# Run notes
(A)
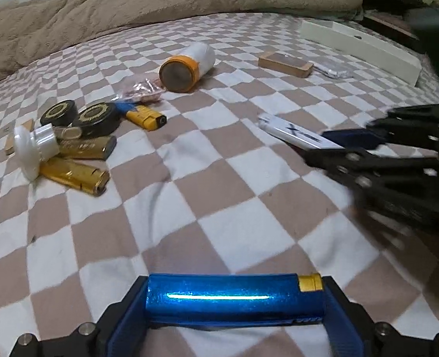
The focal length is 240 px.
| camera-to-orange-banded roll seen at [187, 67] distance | 23.3 cm |
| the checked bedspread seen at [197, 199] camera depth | 14.5 cm |
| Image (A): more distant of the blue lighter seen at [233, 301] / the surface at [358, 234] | The surface at [358, 234] |
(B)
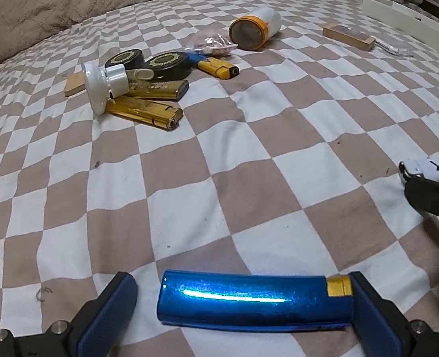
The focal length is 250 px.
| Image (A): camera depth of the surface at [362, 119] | 22.6 cm |
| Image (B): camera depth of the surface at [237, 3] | 42.3 cm |
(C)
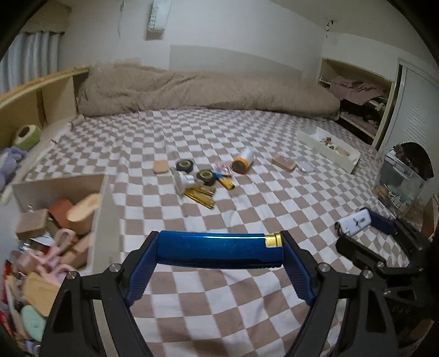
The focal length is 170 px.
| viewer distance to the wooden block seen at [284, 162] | 52.5 cm |
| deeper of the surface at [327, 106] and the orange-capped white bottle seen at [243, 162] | The surface at [327, 106] |
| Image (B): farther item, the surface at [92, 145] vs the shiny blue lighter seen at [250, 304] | The surface at [92, 145] |
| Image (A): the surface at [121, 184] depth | 15.9 cm |
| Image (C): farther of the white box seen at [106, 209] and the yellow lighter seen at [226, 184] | The yellow lighter |
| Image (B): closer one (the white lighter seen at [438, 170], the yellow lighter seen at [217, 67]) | The white lighter |
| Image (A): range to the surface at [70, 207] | 14.6 cm |
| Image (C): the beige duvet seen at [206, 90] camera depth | 86.6 cm |
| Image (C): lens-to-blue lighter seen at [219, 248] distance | 10.8 cm |
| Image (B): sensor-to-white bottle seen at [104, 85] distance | 18.0 cm |
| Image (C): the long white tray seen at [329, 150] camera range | 60.1 cm |
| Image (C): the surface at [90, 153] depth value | 44.0 cm |
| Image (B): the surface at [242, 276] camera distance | 9.4 cm |
